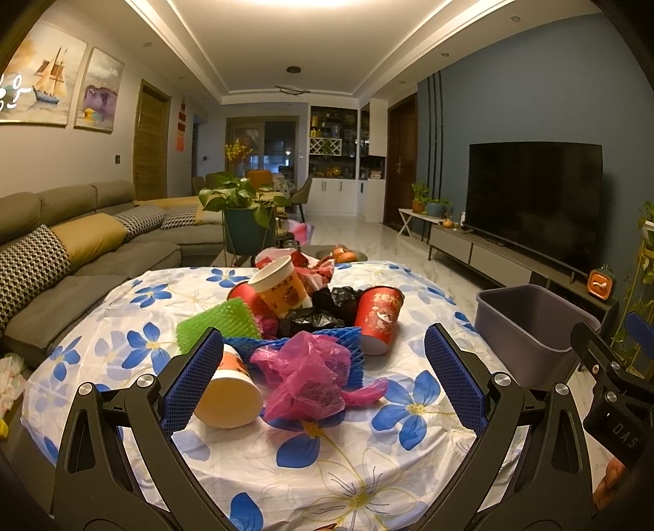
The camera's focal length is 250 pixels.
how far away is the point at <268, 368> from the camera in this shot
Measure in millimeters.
228
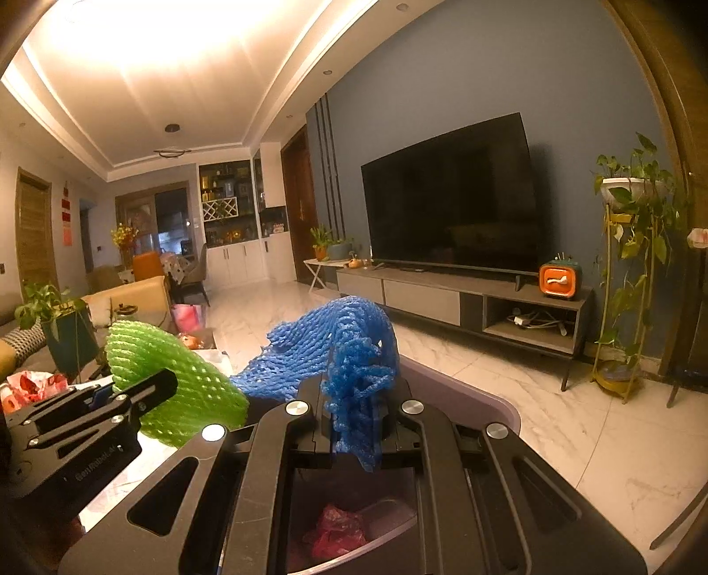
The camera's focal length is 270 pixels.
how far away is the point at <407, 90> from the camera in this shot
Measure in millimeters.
1692
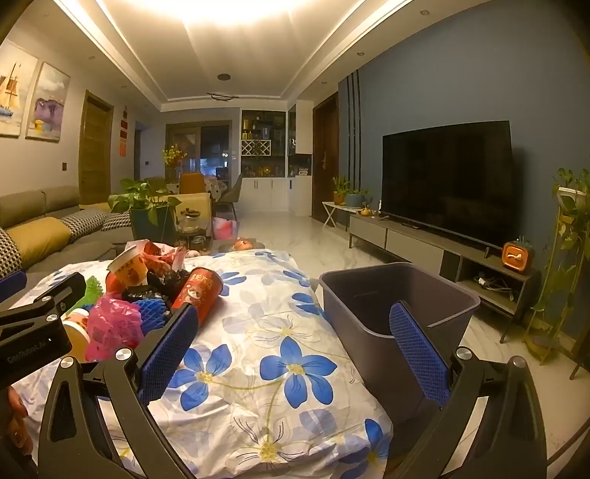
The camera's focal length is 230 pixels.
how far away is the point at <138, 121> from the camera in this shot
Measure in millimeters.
3605
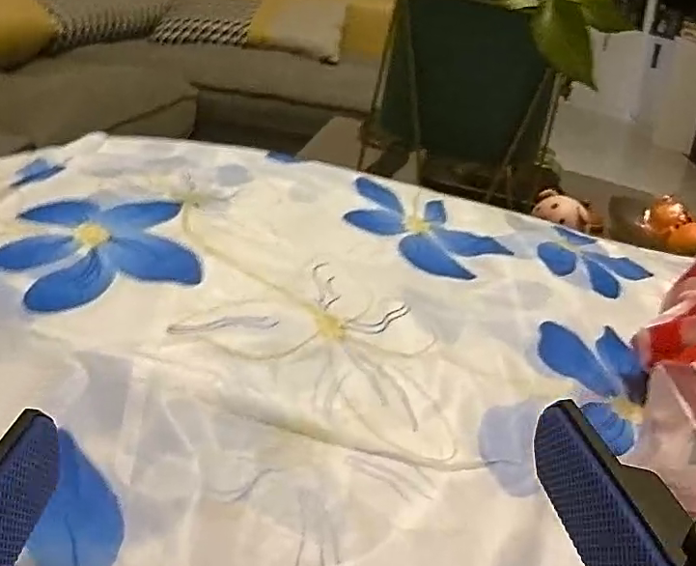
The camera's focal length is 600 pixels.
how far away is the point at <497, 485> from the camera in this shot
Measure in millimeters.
175
